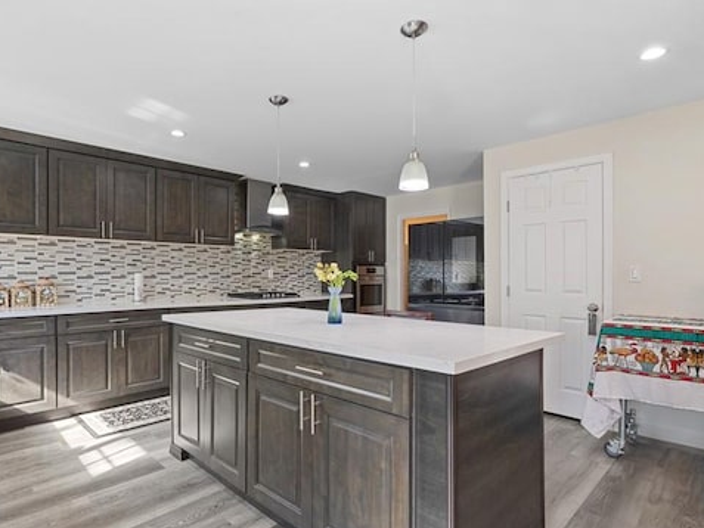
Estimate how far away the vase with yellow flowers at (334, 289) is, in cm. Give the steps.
Endpoints: (335, 262), (335, 324)
Actual span ~ 33.4 cm
Span in pixels = 324 - 262 = 62 px
Focal length ~ 420 px
Depth = focal length * actual span / span in pixels = 420 * 33.4 / 62 = 226.3 cm
